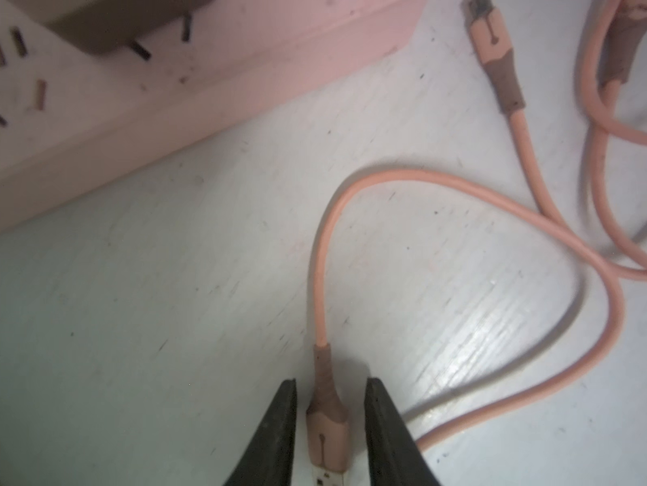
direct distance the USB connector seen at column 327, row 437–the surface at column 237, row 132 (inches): 4.0
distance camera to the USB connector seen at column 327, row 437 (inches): 3.6
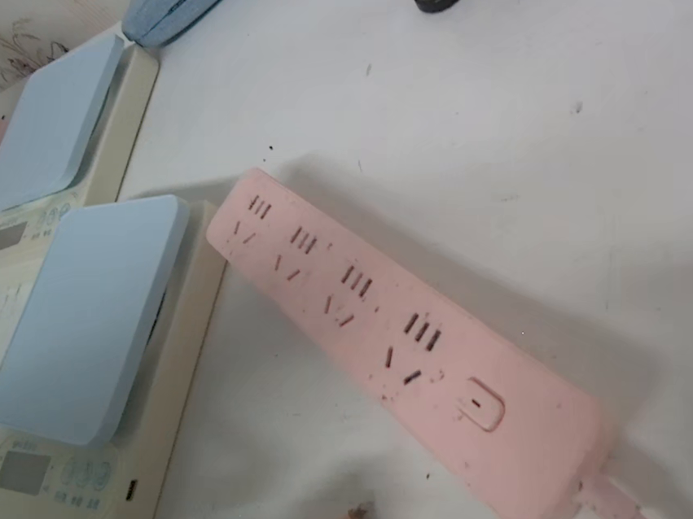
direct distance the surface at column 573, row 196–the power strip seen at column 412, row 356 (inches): 3.6
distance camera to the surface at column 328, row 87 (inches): 13.8
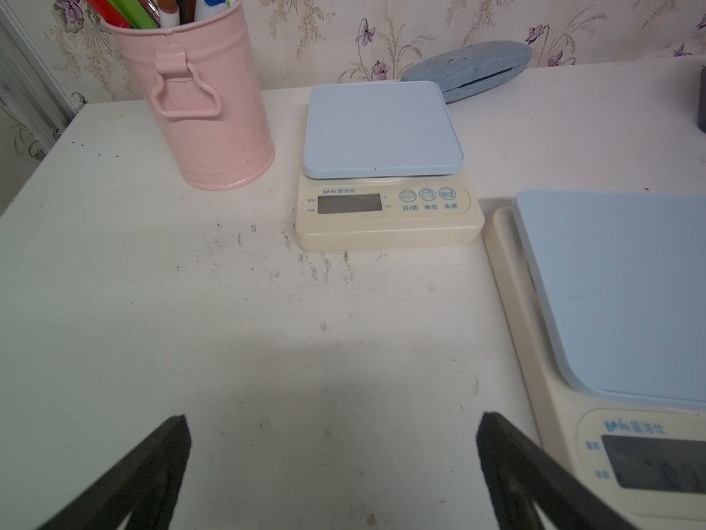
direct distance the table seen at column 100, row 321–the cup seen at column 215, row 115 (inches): 6.0
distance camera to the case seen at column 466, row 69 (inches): 12.4
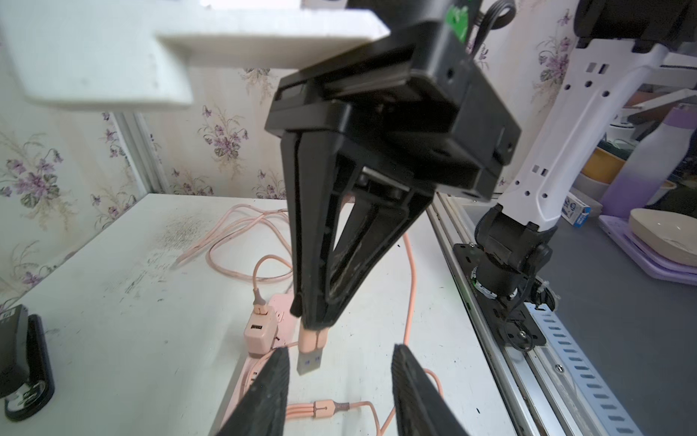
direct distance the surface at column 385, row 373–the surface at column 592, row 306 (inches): 14.8
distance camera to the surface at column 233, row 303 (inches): 15.6
